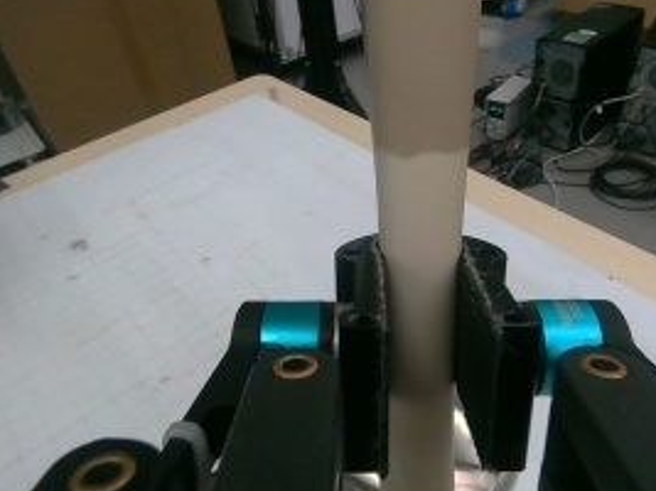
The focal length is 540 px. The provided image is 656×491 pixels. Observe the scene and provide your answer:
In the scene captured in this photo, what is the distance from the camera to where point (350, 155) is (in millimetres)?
665

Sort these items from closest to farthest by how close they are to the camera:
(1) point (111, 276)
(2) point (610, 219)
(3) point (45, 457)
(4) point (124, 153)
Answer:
1. (3) point (45, 457)
2. (1) point (111, 276)
3. (4) point (124, 153)
4. (2) point (610, 219)

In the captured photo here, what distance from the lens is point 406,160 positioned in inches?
3.15

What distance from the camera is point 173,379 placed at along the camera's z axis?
435 mm

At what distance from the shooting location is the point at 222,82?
7.253 feet

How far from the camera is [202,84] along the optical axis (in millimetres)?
2175

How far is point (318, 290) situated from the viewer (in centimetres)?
49.0

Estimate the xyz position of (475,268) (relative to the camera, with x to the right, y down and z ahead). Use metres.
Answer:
(0.025, 0.004, 0.090)

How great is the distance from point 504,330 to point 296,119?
716 millimetres

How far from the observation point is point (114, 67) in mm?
1991

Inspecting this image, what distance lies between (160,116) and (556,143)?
1.36 meters

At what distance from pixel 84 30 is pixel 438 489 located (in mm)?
2121

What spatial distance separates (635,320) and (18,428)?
493 mm

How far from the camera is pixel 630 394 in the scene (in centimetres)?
5.9

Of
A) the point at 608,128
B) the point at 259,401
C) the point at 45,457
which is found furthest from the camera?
the point at 608,128

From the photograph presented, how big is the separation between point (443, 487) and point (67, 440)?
1.223 feet

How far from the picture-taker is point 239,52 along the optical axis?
2490 mm

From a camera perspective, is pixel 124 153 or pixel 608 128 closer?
pixel 124 153

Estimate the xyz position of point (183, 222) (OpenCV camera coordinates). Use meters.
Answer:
(-0.160, -0.026, 0.605)

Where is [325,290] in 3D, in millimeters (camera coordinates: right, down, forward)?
(-1, 42, 489)

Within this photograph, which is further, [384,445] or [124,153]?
[124,153]

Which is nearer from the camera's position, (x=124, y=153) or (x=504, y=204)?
(x=504, y=204)

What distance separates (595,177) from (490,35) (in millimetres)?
1226
